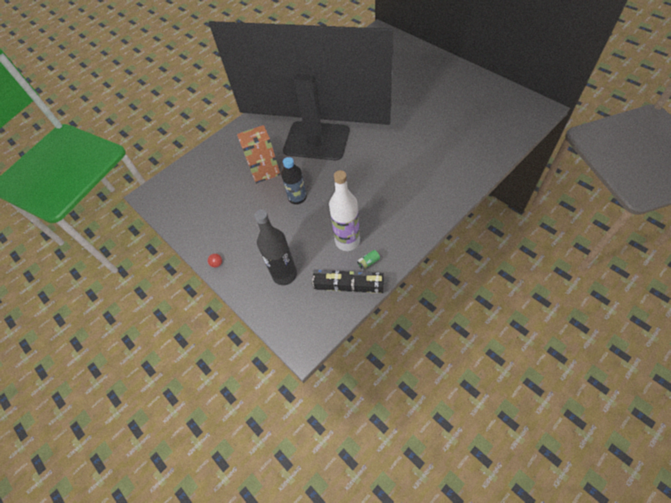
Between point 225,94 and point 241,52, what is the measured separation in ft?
5.013

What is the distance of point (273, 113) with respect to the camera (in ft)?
4.803

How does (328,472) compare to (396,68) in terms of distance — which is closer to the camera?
(328,472)

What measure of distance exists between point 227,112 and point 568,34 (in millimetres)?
1877

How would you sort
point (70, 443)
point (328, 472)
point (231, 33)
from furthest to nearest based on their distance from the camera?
point (70, 443)
point (328, 472)
point (231, 33)

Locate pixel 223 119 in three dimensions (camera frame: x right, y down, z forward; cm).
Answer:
(-67.5, -79.6, 257.5)

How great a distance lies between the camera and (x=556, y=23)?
1360mm

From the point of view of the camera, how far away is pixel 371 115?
1.380m

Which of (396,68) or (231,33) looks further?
(396,68)

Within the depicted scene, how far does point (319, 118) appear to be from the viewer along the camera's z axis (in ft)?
4.670

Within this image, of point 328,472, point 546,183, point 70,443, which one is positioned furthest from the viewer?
point 546,183

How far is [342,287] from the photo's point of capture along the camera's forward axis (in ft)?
3.950

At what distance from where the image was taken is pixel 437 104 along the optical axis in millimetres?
1584

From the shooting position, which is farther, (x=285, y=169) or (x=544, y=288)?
(x=544, y=288)

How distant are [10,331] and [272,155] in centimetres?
156.2

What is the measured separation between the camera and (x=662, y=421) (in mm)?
1543

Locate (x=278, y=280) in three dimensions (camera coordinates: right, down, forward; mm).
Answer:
(-165, 83, 1225)

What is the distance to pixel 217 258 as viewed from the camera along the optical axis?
1.273 meters

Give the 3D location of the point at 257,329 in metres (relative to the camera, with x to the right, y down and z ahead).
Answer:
(-0.215, 0.218, 1.185)

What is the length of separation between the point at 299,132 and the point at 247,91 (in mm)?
236

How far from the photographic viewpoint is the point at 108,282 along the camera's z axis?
6.726ft

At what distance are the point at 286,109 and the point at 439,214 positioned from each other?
0.615m

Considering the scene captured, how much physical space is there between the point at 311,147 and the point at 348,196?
18.69 inches
